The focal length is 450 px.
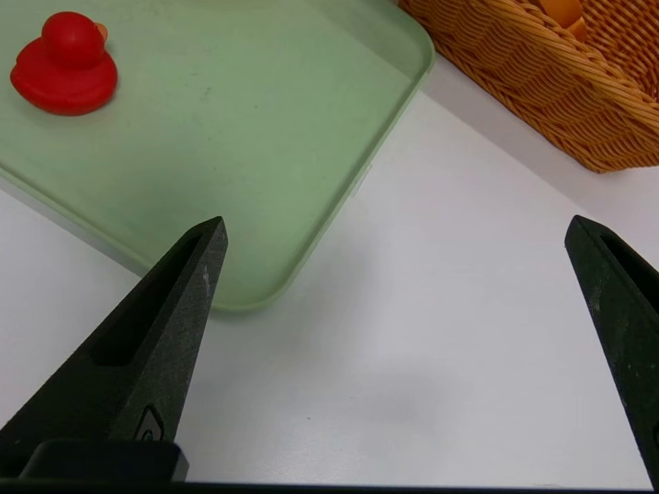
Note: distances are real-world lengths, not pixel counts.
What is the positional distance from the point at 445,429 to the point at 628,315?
18.8cm

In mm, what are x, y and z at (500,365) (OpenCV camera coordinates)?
(108, 75, 273)

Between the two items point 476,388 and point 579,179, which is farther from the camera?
point 579,179

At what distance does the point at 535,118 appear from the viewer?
346mm

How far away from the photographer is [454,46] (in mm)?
340

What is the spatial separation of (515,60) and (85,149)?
0.924 ft

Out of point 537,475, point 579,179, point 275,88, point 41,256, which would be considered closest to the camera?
point 41,256

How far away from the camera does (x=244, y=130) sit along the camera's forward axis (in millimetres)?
279

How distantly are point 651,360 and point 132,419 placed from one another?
0.293ft

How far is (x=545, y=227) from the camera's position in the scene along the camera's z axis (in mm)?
323

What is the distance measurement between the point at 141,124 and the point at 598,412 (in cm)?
33.7

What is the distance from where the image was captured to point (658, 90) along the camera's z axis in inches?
14.87

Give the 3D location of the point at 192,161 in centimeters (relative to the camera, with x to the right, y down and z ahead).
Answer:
(-7.9, -4.9, 26.3)

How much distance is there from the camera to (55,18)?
22.5 cm

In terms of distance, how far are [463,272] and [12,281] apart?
249 mm

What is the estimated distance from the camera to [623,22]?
0.382m

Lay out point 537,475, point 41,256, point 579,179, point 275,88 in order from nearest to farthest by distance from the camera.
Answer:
point 41,256, point 537,475, point 275,88, point 579,179

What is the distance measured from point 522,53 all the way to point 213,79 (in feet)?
0.679

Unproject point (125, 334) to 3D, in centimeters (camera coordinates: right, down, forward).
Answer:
(-3.7, 1.6, 8.3)

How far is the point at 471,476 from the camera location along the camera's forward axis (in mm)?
245

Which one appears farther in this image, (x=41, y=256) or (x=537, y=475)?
(x=537, y=475)

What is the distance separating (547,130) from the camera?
13.75 inches

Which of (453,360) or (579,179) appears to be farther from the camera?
(579,179)
